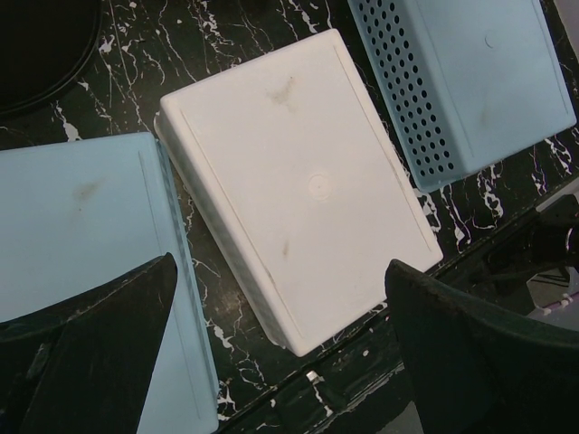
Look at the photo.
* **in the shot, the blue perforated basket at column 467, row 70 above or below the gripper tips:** Above.
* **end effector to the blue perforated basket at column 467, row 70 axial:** 30.2 cm.
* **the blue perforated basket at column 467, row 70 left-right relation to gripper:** Right.
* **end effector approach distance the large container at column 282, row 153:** 17.7 cm.
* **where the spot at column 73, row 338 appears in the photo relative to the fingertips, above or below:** Below.
